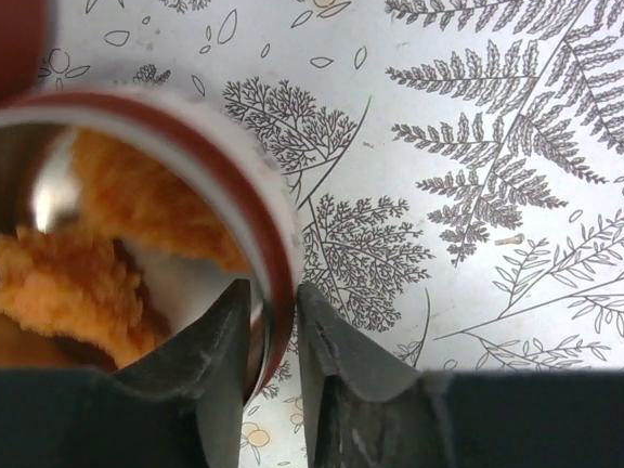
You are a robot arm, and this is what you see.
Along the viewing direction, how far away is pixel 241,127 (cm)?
16.1 centimetres

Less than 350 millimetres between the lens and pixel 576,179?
yes

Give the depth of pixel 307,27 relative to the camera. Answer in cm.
14.8 centimetres

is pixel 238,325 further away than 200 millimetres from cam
no

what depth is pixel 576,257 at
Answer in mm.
166 millimetres

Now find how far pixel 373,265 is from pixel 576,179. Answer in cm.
7.2 centimetres

